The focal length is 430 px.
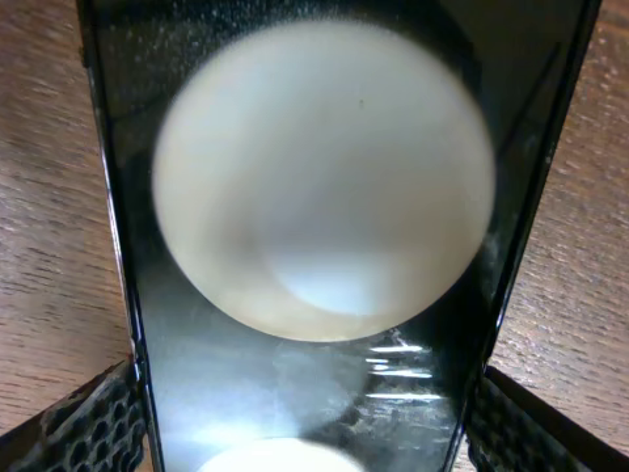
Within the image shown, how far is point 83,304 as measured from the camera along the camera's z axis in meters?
0.087

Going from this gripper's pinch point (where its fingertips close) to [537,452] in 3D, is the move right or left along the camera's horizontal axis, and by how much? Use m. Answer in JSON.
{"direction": "right", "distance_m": 0.038}

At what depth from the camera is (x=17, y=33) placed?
6.6 centimetres

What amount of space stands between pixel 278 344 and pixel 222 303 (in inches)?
0.56

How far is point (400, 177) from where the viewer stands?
0.223 ft

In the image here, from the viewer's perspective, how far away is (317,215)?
71 mm

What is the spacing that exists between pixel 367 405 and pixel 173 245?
0.171ft

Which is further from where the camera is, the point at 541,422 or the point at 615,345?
the point at 615,345

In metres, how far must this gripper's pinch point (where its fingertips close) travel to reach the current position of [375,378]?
0.016

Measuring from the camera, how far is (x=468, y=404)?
0.093 metres

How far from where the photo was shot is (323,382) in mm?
87

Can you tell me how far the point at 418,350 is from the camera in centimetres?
8.5

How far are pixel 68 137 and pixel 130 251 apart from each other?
2.2cm

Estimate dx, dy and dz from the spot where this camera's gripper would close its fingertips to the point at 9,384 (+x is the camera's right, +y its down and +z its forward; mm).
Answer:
(-69, 0, 2)

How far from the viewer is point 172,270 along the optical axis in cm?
7.7

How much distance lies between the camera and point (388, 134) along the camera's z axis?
2.57 inches

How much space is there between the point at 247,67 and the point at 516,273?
64 millimetres

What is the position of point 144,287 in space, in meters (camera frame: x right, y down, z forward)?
(-0.031, 0.010, 0.079)

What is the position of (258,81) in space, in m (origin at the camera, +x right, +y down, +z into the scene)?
(-0.008, -0.023, 0.063)

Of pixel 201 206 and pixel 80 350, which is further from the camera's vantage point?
pixel 80 350

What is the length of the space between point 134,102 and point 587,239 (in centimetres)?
8.5

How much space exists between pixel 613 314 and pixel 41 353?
125 millimetres

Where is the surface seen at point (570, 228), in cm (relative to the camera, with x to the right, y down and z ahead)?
(4.9, -0.1, 8.1)

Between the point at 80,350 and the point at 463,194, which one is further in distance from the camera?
the point at 80,350
